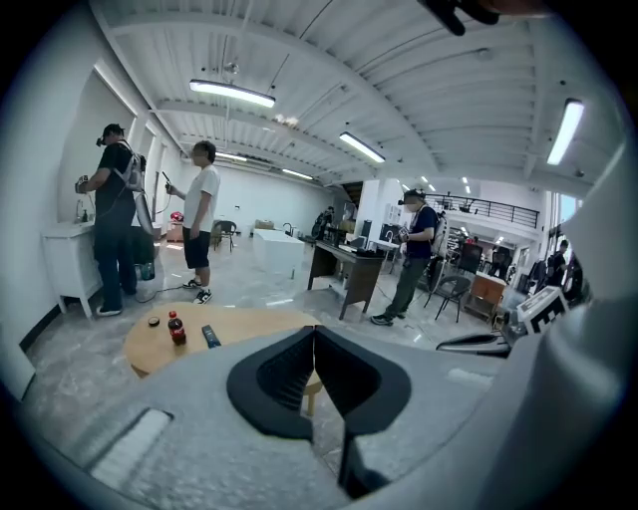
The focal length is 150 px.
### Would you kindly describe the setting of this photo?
It is a large, bright indoor room with white walls and several people standing in it.

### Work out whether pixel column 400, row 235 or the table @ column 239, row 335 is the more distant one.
pixel column 400, row 235

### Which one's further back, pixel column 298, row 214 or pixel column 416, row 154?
pixel column 298, row 214

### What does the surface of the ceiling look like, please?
White with ribbed lines

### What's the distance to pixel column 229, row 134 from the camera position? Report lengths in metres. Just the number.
3.05

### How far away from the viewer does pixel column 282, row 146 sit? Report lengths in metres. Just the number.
3.70

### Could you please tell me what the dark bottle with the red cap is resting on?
The light wooden table

